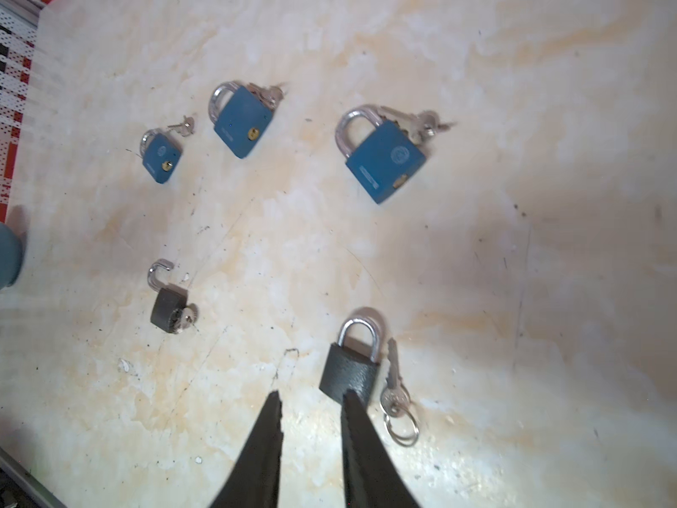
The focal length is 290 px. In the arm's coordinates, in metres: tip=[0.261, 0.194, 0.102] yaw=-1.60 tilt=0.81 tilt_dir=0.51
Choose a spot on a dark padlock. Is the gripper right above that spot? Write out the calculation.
Dark padlock: pixel (349, 373)
Going straight down, the gripper lands at: (372, 368)
Gap right in the picture ≈ -0.015 m
Gap up in the picture ≈ -0.003 m
Picture right, in the arm's axes = (cos(yaw), sin(yaw)) = (cos(-1.60), sin(-1.60)) = (-0.029, -1.000)
Picture up, in the arm's axes = (-sin(yaw), cos(yaw)) = (1.000, -0.029)
Move = gap right × picture right + gap up × picture up = -0.015 × (-0.029, -1.000) + (-0.003) × (1.000, -0.029) = (-0.003, 0.015) m
Goal = tip + move = (0.261, 0.194) + (-0.003, 0.015) = (0.258, 0.209) m
Length of the move = √((-0.003)² + 0.015²) = 0.015 m
Lined up (within 0.02 m)? 0.015 < 0.02, so yes
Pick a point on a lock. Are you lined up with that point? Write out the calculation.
Lock: pixel (241, 120)
Going straight down, the gripper lands at: (372, 368)
Gap right in the picture ≈ -0.096 m
Gap up in the picture ≈ 0.173 m
Picture right, in the arm's axes = (cos(yaw), sin(yaw)) = (cos(-1.60), sin(-1.60)) = (-0.029, -1.000)
Picture up, in the arm's axes = (-sin(yaw), cos(yaw)) = (1.000, -0.029)
Move = gap right × picture right + gap up × picture up = -0.096 × (-0.029, -1.000) + 0.173 × (1.000, -0.029) = (0.176, 0.091) m
Goal = tip + move = (0.261, 0.194) + (0.176, 0.091) = (0.437, 0.285) m
Length of the move = √(0.176² + 0.091²) = 0.198 m
Lined up (within 0.02 m)? 0.198 ≥ 0.02, so no
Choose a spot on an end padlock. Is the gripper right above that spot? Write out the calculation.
End padlock: pixel (385, 159)
Going straight down, the gripper lands at: (372, 368)
Gap right in the picture ≈ 0.017 m
Gap up in the picture ≈ 0.115 m
Picture right, in the arm's axes = (cos(yaw), sin(yaw)) = (cos(-1.60), sin(-1.60)) = (-0.029, -1.000)
Picture up, in the arm's axes = (-sin(yaw), cos(yaw)) = (1.000, -0.029)
Move = gap right × picture right + gap up × picture up = 0.017 × (-0.029, -1.000) + 0.115 × (1.000, -0.029) = (0.115, -0.020) m
Goal = tip + move = (0.261, 0.194) + (0.115, -0.020) = (0.376, 0.174) m
Length of the move = √(0.115² + (-0.020)²) = 0.117 m
Lined up (within 0.02 m)? 0.117 ≥ 0.02, so no
